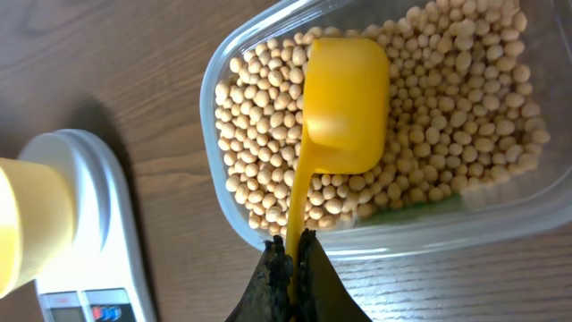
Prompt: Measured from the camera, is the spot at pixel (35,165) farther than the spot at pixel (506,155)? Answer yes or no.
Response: yes

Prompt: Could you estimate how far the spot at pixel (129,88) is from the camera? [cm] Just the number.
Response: 27.9

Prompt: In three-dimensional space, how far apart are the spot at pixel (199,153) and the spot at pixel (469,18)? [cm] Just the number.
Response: 20.1

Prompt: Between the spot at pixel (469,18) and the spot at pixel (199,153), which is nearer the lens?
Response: spot at pixel (469,18)

